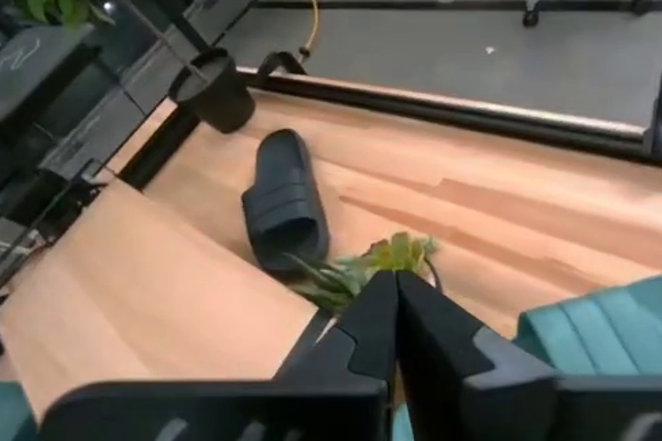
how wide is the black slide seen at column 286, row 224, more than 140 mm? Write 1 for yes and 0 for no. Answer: 0
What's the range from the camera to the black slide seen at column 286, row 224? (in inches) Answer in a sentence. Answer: The z-distance from the camera to the black slide seen at column 286, row 224 is 19.9 in.
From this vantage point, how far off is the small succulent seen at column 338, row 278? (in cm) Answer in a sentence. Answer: The distance between the lens and the small succulent seen at column 338, row 278 is 37.2 cm.
